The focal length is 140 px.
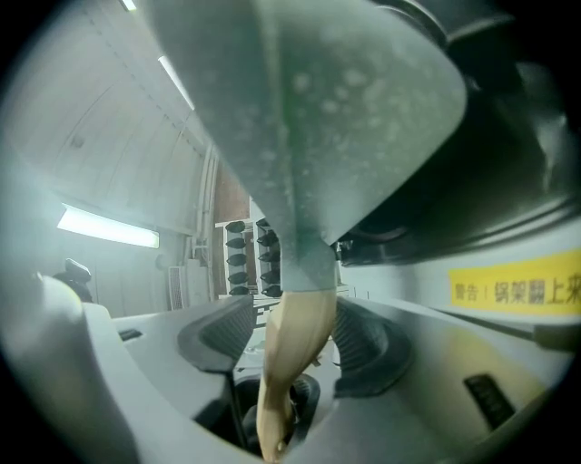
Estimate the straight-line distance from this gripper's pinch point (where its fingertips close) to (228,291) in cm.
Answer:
172.4

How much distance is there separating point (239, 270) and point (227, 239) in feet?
1.346

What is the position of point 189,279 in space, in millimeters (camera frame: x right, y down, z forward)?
(-1458, 693, 1612)

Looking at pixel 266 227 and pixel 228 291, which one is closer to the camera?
pixel 228 291

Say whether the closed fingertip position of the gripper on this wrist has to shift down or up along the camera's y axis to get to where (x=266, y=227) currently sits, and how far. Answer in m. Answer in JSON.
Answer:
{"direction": "up", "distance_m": 0.102}

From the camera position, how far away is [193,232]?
194.1cm

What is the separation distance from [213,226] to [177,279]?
115.4cm

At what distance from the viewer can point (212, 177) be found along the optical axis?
2369 mm

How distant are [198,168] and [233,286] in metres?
2.515

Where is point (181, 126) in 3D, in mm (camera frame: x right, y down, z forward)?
(-1962, -1842, 1659)

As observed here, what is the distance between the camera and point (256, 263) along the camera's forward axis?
154.7 centimetres

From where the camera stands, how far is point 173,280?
4.591 ft

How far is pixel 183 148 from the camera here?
6.345 ft

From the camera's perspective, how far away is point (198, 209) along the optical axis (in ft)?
6.495

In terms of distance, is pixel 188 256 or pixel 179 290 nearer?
pixel 179 290

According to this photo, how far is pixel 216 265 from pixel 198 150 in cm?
240.3

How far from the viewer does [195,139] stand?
2.049m

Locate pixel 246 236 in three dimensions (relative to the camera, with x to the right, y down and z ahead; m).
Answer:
(-0.729, 0.086, 2.109)

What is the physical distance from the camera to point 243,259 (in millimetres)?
1548

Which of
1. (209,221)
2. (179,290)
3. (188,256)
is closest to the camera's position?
(179,290)

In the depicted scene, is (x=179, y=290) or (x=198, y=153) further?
(x=198, y=153)

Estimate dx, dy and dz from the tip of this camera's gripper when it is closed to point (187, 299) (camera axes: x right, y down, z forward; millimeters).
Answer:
(-1452, 906, 1407)

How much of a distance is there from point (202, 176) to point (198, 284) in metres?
1.827

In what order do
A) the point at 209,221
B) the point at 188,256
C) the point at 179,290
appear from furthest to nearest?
1. the point at 209,221
2. the point at 188,256
3. the point at 179,290

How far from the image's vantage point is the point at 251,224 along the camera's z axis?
1772 millimetres

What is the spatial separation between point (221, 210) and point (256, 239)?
1.294 meters
